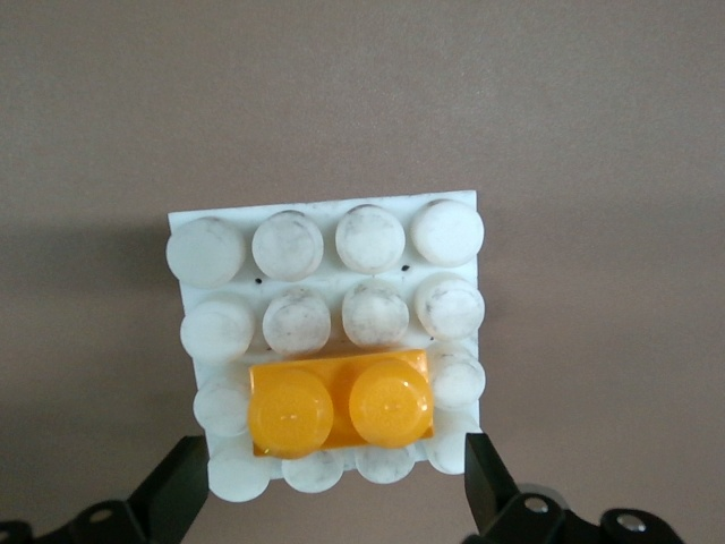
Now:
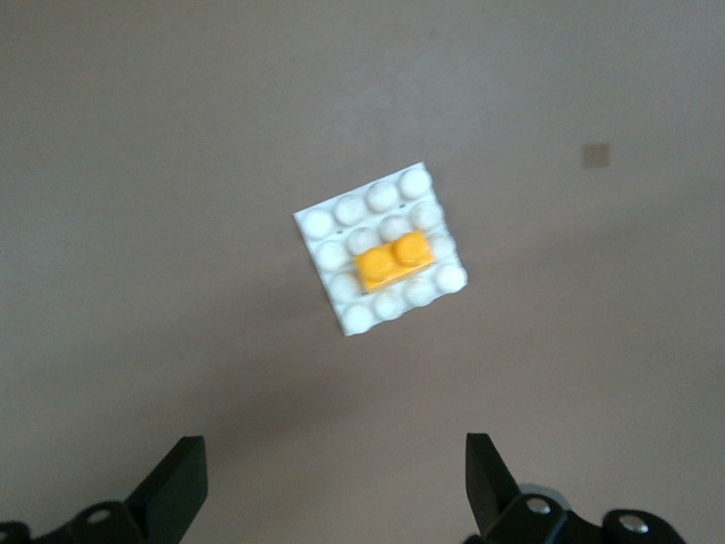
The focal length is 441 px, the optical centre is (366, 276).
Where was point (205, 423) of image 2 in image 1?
out of view
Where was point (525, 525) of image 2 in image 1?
on the gripper
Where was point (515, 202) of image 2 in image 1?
[626, 326]
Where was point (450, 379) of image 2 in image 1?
out of view
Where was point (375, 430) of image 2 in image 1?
out of view
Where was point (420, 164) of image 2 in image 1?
[471, 196]
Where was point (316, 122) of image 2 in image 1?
[277, 30]
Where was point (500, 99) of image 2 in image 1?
[674, 115]
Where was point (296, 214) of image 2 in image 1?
[173, 215]
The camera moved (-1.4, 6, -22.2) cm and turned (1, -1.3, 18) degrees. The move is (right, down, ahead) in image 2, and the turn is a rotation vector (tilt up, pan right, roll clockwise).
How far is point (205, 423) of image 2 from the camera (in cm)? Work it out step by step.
In image 1: out of view, so can't triangulate
Estimated depth ≈ 42.4 cm
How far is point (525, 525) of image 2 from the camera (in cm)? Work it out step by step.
In image 1: it moves with the camera, so can't triangulate
Estimated depth ≈ 9.7 cm
